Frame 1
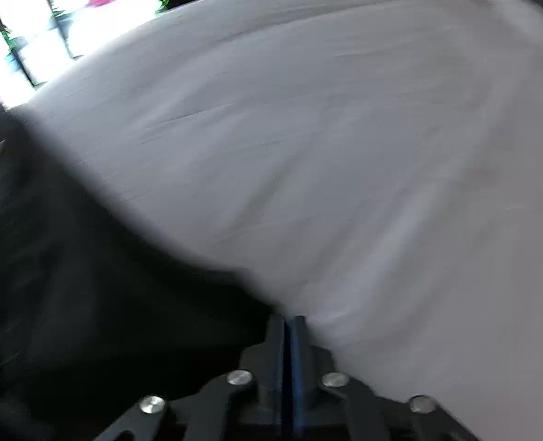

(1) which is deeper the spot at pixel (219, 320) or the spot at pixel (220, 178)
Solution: the spot at pixel (220, 178)
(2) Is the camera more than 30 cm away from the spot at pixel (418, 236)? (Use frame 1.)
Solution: no
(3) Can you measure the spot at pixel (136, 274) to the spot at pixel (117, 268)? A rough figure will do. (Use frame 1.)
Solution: approx. 1 cm
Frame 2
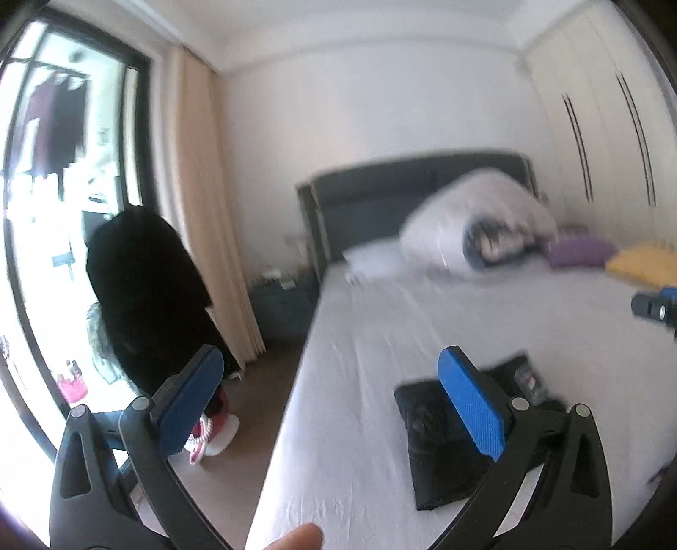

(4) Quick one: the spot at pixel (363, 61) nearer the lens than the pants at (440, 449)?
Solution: no
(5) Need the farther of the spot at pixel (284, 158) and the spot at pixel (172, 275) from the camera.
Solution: the spot at pixel (284, 158)
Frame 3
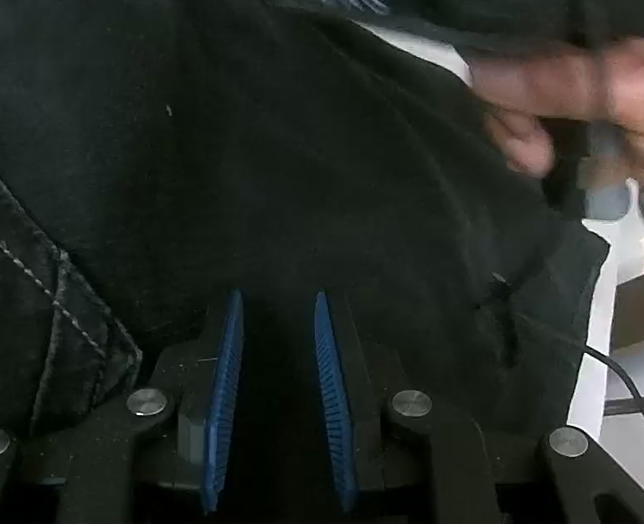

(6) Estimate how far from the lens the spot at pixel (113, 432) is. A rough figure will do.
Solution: approx. 8 cm
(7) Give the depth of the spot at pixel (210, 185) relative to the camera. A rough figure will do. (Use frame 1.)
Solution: approx. 14 cm
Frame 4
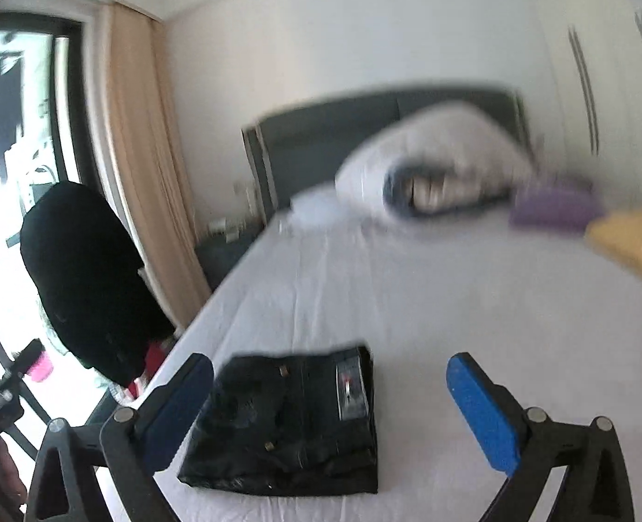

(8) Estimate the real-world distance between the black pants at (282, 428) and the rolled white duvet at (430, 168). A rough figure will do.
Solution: approx. 96 cm
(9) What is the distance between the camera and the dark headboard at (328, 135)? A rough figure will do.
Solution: approx. 192 cm
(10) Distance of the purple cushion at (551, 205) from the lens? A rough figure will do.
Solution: approx. 73 cm
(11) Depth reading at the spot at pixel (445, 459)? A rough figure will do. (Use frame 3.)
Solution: approx. 7 cm
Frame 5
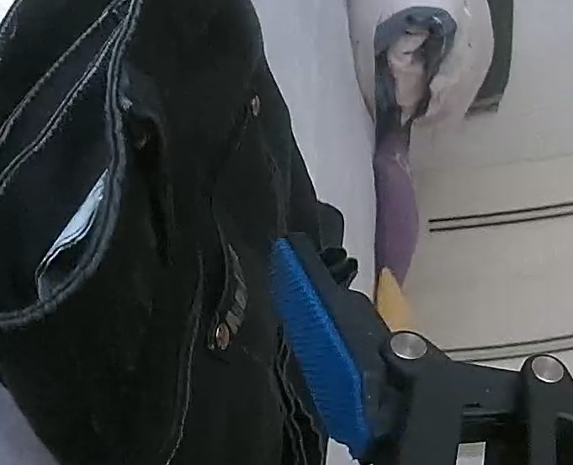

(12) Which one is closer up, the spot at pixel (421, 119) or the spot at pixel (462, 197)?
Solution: the spot at pixel (421, 119)
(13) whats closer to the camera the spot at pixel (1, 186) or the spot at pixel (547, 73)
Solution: the spot at pixel (1, 186)
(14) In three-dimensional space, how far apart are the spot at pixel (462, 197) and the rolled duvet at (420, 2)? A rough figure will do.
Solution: approx. 246 cm
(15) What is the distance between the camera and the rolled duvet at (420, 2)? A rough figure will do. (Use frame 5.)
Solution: approx. 108 cm
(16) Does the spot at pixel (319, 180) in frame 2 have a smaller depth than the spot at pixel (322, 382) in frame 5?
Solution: no
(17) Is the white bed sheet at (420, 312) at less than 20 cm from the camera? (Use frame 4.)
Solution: no
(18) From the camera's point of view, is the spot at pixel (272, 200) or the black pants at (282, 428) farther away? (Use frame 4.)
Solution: the spot at pixel (272, 200)
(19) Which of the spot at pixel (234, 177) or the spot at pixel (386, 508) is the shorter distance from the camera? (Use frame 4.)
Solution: the spot at pixel (386, 508)
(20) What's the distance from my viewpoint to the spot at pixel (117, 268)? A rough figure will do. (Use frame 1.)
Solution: approx. 12 cm
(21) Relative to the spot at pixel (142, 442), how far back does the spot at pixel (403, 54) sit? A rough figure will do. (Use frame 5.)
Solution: approx. 105 cm
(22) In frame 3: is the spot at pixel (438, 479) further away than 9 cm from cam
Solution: no
